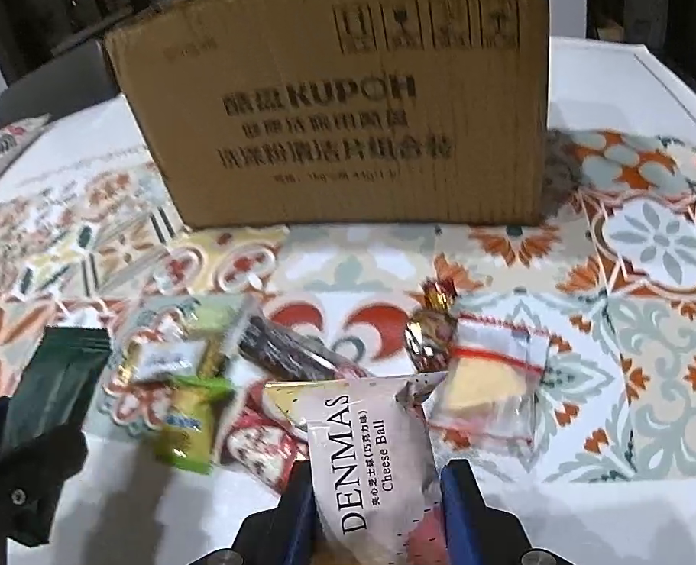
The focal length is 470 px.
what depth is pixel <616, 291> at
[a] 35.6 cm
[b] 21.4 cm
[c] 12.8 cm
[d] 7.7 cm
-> b
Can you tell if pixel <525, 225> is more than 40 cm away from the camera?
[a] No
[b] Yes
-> a
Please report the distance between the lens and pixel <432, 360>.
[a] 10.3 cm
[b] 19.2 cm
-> b
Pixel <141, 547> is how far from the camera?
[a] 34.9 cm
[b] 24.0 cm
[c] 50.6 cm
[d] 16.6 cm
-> d
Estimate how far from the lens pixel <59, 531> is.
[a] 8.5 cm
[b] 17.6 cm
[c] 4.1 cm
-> b
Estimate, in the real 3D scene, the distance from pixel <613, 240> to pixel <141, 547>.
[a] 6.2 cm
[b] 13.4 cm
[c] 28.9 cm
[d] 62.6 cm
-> c
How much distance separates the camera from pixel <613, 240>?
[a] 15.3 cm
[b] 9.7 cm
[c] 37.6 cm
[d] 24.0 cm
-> d
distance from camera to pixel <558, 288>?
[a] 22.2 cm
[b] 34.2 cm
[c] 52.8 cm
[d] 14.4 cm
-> a
